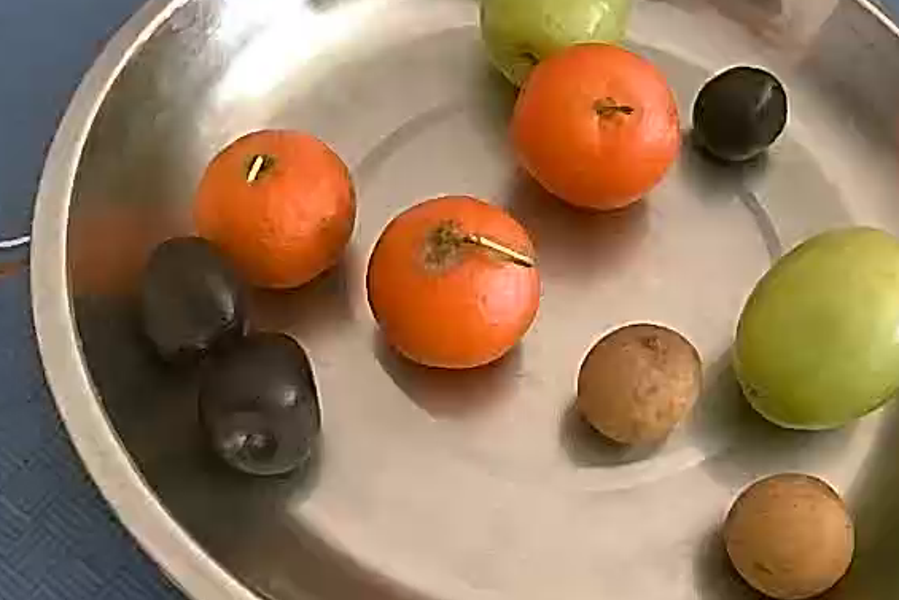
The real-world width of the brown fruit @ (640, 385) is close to 1 inch.
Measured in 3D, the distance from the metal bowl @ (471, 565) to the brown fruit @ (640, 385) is 2 inches.
